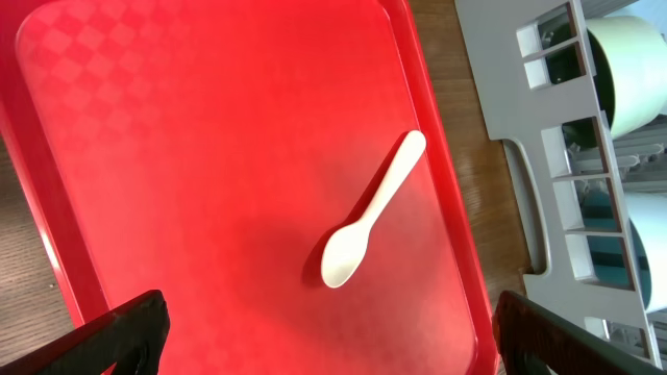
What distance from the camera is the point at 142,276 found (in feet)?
0.693

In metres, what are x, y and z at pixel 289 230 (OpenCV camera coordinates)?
(-0.034, 0.032, 0.255)

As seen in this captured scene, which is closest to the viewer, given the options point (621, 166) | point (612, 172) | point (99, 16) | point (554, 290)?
point (99, 16)

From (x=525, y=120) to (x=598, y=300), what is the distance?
0.583 feet

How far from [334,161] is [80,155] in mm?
169

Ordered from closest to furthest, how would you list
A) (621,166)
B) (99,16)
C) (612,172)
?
(99,16) < (612,172) < (621,166)

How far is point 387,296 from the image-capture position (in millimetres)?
289

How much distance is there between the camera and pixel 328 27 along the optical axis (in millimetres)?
280

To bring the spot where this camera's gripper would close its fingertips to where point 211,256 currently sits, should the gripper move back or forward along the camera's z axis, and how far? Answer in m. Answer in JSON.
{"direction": "forward", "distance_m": 0.134}

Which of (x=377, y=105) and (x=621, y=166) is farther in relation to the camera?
(x=621, y=166)

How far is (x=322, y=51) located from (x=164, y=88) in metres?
0.125

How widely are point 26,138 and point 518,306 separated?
245 millimetres

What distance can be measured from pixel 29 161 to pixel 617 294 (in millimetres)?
440

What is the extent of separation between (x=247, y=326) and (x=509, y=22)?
1.125 ft

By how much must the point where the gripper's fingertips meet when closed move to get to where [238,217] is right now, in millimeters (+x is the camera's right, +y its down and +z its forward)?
(-67, -13, 144)

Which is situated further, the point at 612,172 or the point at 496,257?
the point at 496,257

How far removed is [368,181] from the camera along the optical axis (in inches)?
11.30

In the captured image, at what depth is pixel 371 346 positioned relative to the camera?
10.99 inches

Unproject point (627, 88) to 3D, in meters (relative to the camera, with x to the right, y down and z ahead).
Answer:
(0.226, -0.077, 0.257)

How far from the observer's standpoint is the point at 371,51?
0.297 metres

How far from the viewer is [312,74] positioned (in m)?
0.270

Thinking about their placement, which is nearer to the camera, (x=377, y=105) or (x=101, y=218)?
(x=101, y=218)

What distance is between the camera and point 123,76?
0.699 feet

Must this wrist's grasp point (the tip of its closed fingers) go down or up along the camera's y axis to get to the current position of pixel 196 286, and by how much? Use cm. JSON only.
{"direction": "down", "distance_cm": 3.2}

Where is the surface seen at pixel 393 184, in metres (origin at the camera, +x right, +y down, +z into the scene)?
(0.050, -0.003, 0.284)

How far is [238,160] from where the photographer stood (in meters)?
0.241

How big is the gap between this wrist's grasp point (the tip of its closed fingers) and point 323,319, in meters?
0.181
